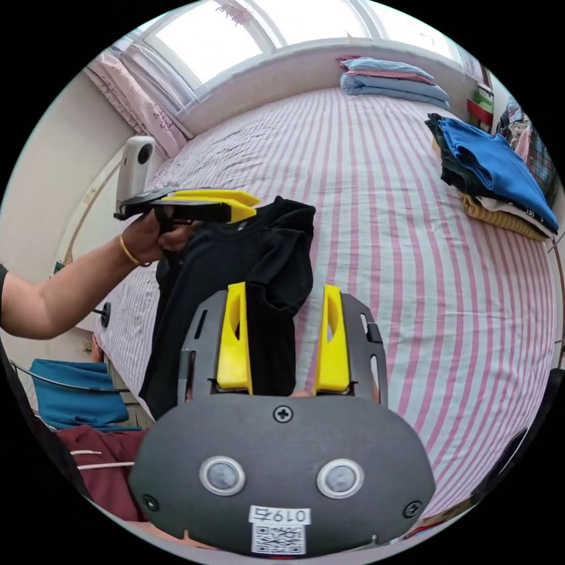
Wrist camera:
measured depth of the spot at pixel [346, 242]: 0.301m.
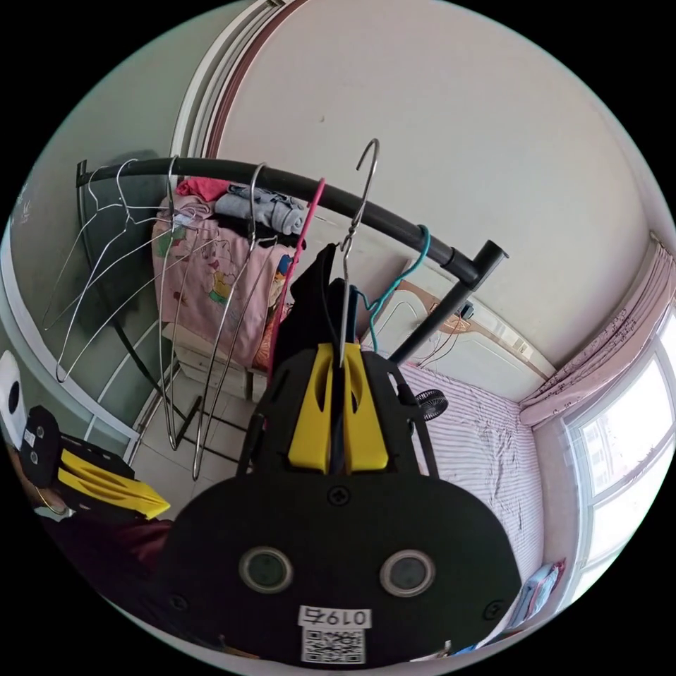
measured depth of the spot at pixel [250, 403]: 1.447m.
